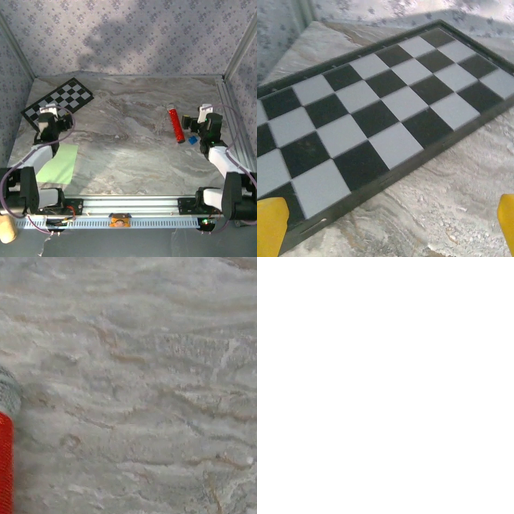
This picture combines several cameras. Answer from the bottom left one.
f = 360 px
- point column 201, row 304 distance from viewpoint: 0.357 m
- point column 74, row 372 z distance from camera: 0.295 m
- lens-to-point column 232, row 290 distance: 0.372 m
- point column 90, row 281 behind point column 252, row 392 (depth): 0.085 m
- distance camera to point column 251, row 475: 0.244 m
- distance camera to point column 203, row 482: 0.239 m
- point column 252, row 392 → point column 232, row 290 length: 0.130 m
